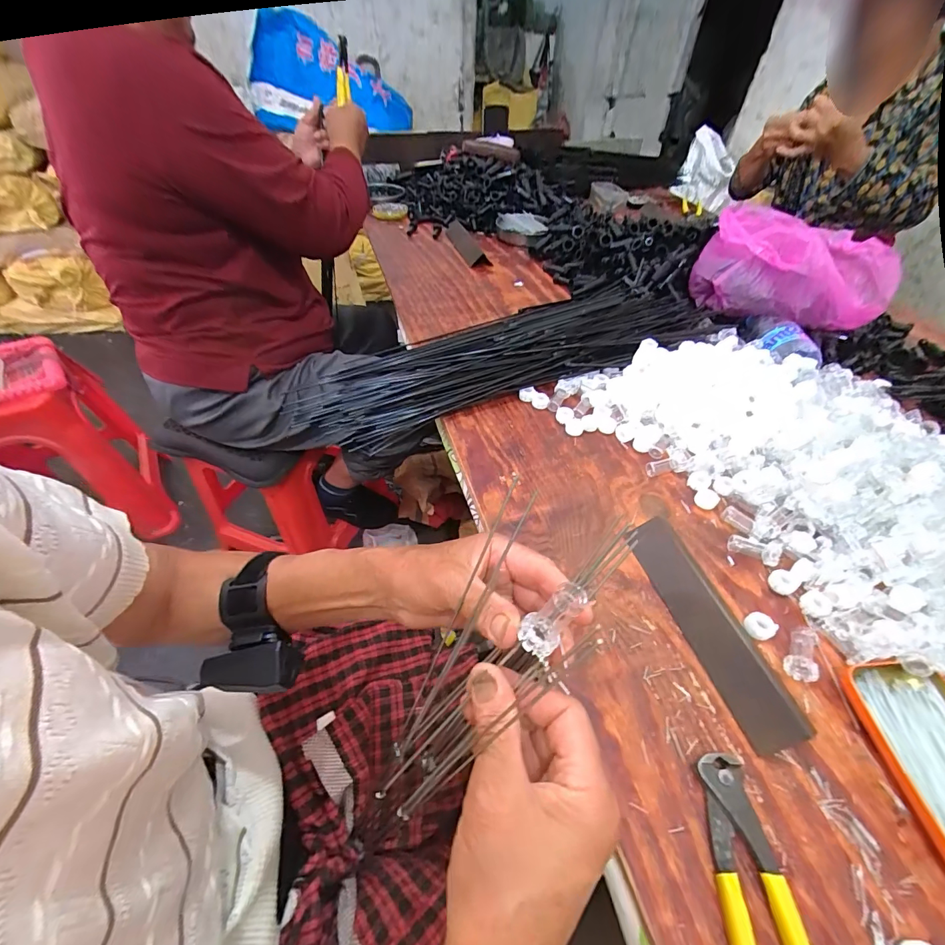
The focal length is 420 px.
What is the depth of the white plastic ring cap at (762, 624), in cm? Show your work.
Endpoints: (748, 614), (772, 638)
Real span ≈ 2.9 cm
Span in pixels = sqrt((772 - 748)^2 + (638 - 614)^2) = 34 px
Distance from the camera = focal length * real span / span in pixels = 420 * 2.9 / 34 = 35.8 cm
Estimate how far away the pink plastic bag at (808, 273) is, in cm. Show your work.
Endpoints: (701, 251), (890, 304)
Real span ≈ 29.9 cm
Span in pixels = sqrt((890 - 701)^2 + (304 - 251)^2) = 196 px
Distance from the camera = focal length * real span / span in pixels = 420 * 29.9 / 196 = 64.1 cm
